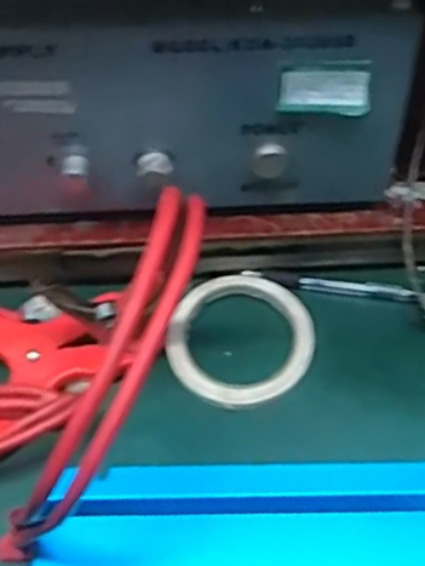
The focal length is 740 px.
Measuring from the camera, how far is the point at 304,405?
0.476m

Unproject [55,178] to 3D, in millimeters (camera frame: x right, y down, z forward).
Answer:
(-97, -64, 471)

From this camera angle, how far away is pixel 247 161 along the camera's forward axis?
46.0 centimetres

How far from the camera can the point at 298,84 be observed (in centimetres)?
41.5

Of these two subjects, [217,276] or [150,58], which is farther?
[217,276]

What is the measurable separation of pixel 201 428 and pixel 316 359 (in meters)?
0.088

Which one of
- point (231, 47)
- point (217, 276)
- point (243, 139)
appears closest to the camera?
point (231, 47)

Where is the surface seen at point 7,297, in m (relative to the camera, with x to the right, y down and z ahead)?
(-0.148, 0.011, 0.551)

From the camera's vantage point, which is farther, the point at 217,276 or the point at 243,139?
the point at 217,276

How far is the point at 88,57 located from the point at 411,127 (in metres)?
0.205

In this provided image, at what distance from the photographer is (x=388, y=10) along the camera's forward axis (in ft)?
1.291

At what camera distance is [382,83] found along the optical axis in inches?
16.21

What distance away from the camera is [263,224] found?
0.501 m

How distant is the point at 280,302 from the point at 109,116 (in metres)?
0.168

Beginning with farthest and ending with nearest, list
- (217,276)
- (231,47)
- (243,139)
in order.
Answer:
(217,276) > (243,139) > (231,47)

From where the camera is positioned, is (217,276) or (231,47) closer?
(231,47)

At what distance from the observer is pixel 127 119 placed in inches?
17.14

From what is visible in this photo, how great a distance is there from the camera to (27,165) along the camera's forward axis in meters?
0.459

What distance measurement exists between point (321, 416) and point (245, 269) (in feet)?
0.398

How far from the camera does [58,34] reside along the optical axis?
0.387m

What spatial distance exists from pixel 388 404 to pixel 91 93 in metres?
0.257

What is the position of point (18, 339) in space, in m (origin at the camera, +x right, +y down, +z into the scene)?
(-0.126, 0.038, 0.492)

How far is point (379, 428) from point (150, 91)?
244 mm
